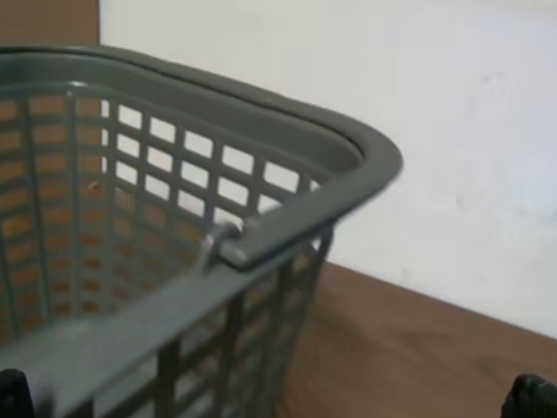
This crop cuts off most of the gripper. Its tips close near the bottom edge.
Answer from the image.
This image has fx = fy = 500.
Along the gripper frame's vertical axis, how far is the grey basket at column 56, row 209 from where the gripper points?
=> down: 9.3 cm
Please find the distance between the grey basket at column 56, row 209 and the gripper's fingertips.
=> 35.1 cm
